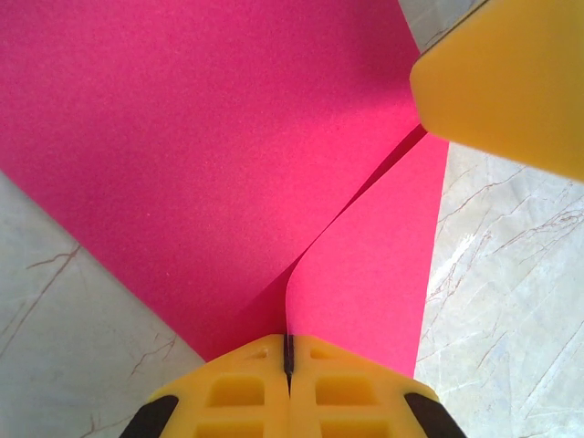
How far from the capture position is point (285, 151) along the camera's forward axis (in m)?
0.086

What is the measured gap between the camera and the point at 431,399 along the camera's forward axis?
0.061 meters

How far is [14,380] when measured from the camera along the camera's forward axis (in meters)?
0.070

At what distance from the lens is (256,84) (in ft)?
0.265

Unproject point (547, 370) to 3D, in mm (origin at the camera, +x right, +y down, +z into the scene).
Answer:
(111, 64, 151)

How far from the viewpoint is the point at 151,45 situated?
2.78 inches

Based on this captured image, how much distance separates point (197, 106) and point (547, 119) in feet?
0.207

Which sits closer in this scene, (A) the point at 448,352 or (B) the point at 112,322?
(B) the point at 112,322

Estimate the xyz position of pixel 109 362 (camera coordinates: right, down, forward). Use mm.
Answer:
(-39, 31, 77)

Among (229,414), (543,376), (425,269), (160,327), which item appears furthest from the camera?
(543,376)

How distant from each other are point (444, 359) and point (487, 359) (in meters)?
0.023

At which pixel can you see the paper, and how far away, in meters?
[229, 137], 0.080 meters

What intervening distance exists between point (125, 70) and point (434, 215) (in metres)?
0.091

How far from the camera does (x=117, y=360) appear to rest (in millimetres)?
78

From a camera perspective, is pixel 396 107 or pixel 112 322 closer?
pixel 112 322

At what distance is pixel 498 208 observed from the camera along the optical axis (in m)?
0.123

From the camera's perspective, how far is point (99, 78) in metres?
0.068

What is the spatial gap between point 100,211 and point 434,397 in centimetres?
7.2
